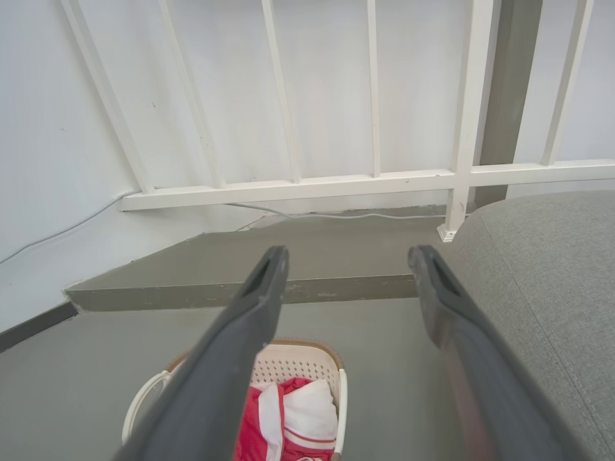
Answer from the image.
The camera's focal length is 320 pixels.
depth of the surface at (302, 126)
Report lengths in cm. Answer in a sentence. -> The surface at (302, 126) has a depth from the camera of 94.3 cm.
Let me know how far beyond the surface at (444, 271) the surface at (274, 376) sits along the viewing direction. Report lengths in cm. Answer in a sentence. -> Taking the surface at (444, 271) as the reference, the surface at (274, 376) is farther away by 45.9 cm.
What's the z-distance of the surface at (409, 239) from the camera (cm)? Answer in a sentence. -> The camera is separated from the surface at (409, 239) by 81.7 cm.
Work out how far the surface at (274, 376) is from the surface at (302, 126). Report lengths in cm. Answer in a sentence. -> The distance separating the surface at (274, 376) and the surface at (302, 126) is roughly 69.0 cm.
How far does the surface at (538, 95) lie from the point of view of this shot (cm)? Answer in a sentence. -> Seen from the camera, the surface at (538, 95) lies at a depth of 75.8 cm.
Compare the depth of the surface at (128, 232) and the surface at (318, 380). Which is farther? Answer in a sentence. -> Ranking the surface at (128, 232) and the surface at (318, 380) by depth, the farther comes out as the surface at (128, 232).
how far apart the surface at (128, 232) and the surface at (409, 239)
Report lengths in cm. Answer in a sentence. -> The direct distance between the surface at (128, 232) and the surface at (409, 239) works out to 75.3 cm.
